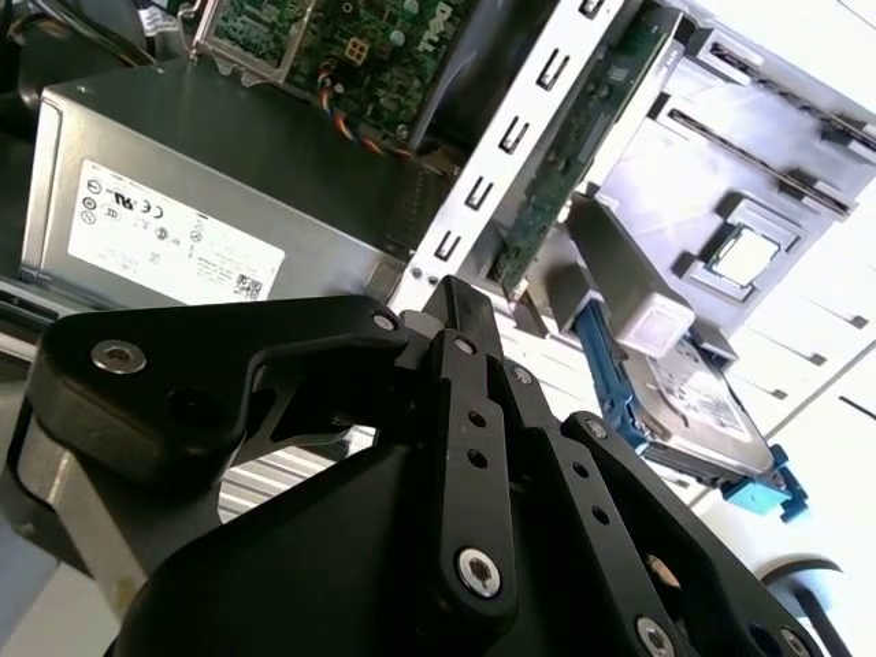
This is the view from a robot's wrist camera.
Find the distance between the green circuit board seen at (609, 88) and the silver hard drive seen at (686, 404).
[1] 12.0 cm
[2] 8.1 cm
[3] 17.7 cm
3

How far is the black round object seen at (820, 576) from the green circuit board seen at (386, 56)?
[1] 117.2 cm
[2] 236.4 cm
2

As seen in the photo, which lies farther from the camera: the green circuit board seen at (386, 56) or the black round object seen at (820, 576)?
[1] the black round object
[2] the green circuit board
1

